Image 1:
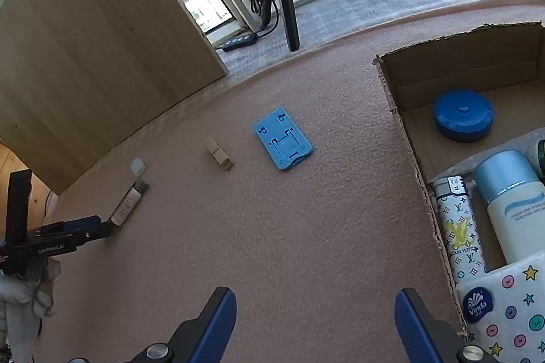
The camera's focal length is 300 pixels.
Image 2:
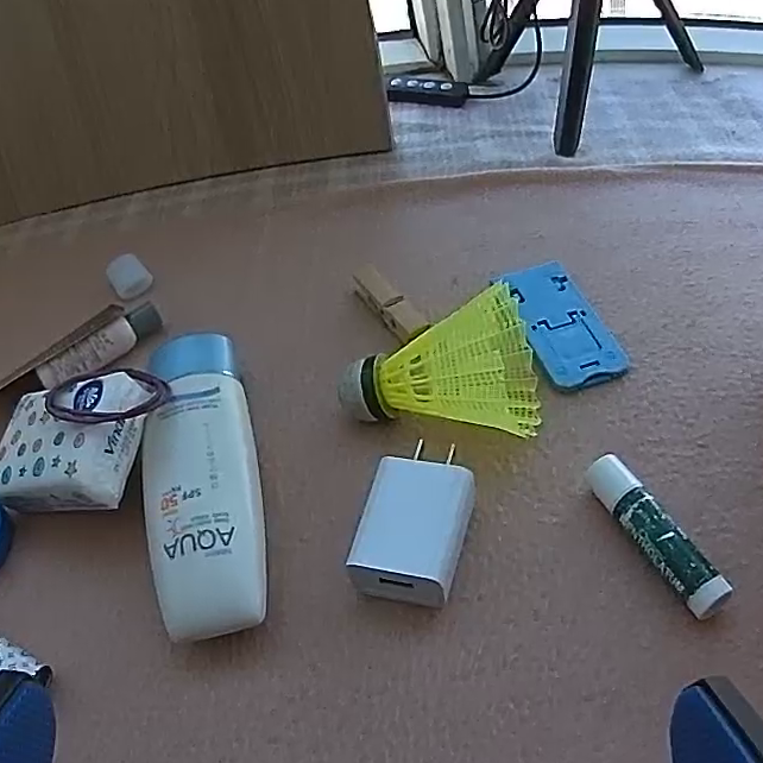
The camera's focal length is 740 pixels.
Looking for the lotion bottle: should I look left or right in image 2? Left.
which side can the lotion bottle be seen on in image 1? Right.
